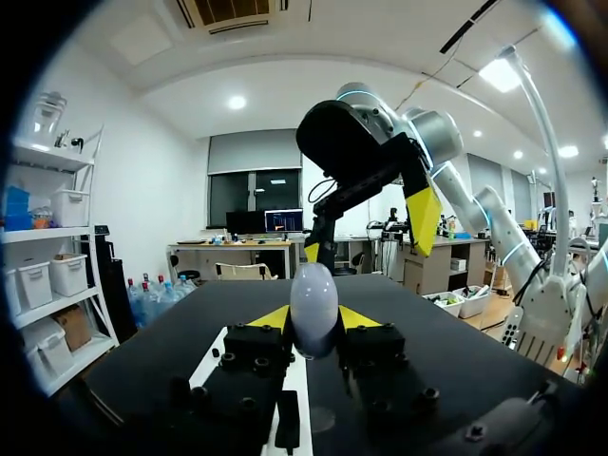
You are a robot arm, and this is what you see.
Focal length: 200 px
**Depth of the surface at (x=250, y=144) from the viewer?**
116.8 in.

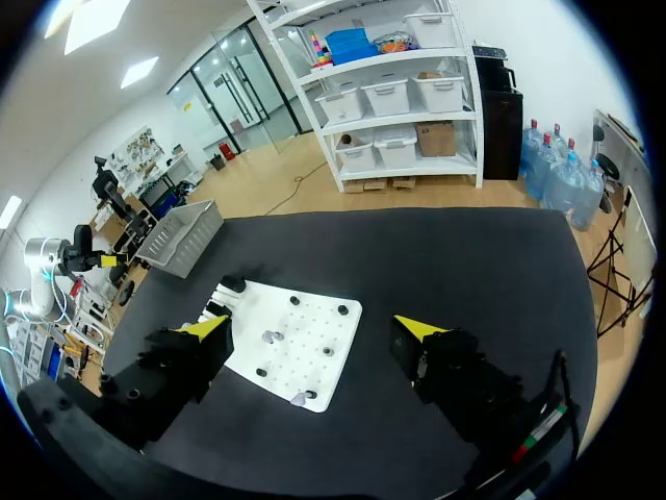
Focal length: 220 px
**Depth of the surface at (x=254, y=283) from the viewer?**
15.3 in.

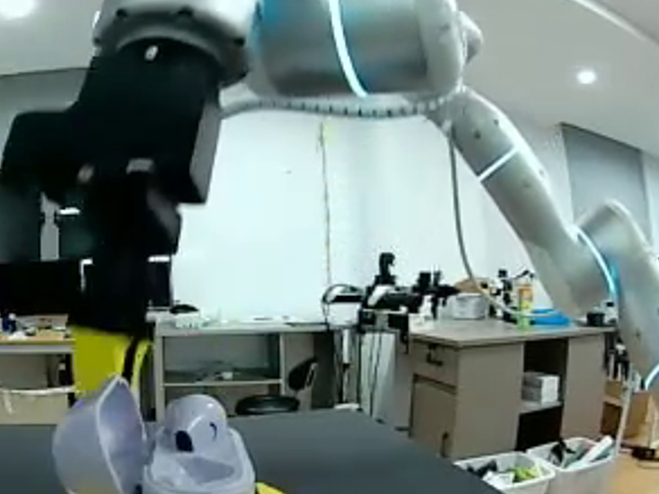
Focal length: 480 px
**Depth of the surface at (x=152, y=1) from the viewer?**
8.3 in.

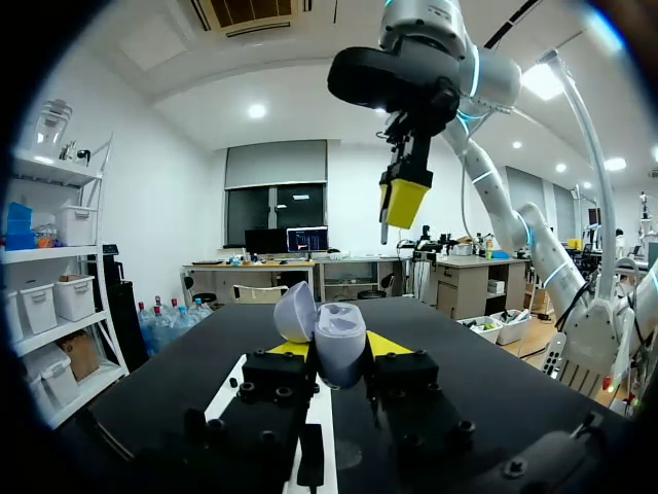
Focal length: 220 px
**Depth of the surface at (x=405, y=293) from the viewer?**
105.3 in.

